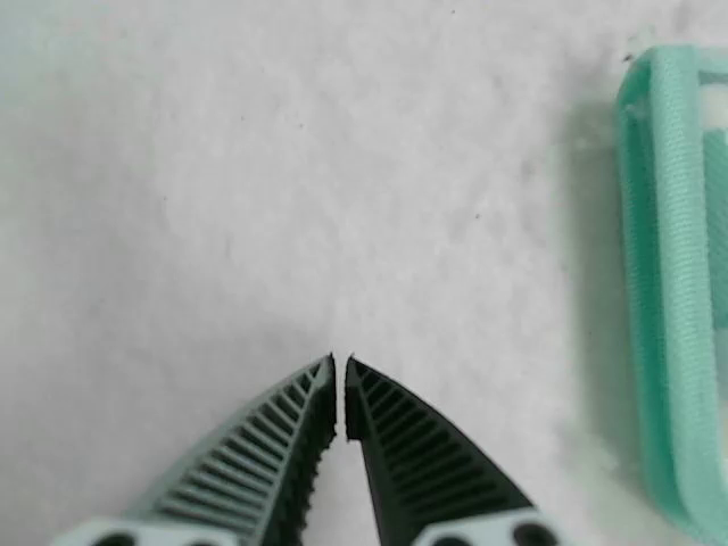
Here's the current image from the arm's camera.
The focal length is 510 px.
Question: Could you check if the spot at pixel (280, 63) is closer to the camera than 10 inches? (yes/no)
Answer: Yes

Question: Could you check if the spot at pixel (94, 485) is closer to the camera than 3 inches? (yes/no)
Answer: No

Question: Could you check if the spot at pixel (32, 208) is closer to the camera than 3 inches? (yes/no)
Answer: No

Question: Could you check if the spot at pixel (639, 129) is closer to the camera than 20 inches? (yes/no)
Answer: Yes

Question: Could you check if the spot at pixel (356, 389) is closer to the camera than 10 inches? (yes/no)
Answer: Yes

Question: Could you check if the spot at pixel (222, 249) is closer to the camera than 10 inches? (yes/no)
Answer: Yes

